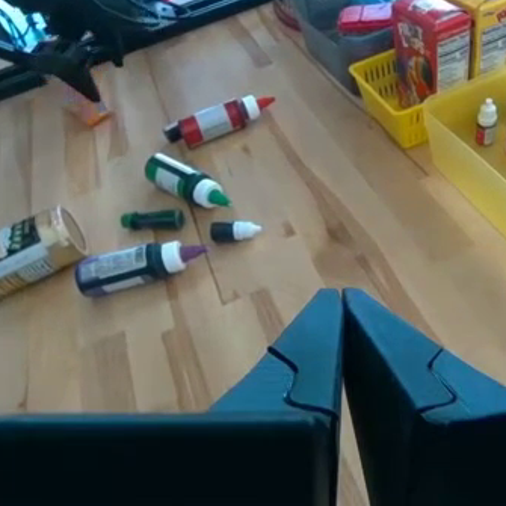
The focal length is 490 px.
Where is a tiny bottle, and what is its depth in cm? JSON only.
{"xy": [488, 111], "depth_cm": 47.1}
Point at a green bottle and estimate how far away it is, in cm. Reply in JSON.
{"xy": [186, 182], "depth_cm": 50.0}
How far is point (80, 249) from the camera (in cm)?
47.7
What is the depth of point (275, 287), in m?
0.43
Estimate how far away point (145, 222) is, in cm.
50.1
